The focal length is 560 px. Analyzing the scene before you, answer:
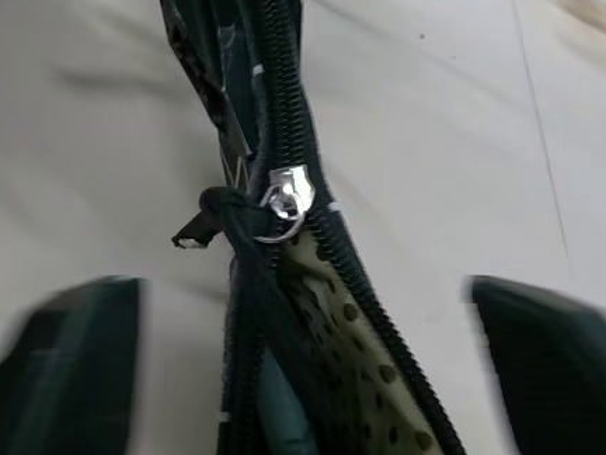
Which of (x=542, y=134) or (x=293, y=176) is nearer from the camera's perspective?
(x=293, y=176)

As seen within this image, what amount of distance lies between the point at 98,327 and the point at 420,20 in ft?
1.166

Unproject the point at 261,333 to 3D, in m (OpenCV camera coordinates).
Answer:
(-0.009, 0.022, 0.114)

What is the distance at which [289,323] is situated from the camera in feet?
0.374

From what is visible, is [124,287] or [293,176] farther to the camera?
[293,176]

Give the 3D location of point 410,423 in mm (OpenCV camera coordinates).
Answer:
(19, 35, 100)

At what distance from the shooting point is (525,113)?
0.390 metres

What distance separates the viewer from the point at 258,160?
0.401 feet

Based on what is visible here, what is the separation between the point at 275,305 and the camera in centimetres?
11.3

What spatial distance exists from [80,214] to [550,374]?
0.182 meters

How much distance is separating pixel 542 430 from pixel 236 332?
0.058 meters

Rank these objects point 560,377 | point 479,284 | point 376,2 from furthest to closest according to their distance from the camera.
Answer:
point 376,2
point 479,284
point 560,377

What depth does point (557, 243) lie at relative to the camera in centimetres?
34.8

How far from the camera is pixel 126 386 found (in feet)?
0.275

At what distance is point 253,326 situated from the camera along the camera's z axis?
11.4 cm

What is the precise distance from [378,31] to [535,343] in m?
0.301

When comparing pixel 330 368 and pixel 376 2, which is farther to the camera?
pixel 376 2

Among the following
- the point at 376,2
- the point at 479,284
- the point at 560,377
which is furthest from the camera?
the point at 376,2

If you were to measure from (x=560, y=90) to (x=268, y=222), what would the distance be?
37.6cm

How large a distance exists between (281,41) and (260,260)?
5.1 centimetres

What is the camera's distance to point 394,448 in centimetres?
10.2

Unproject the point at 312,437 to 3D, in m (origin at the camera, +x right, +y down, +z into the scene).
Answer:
(0.002, 0.043, 0.113)

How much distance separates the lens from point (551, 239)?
0.348 m
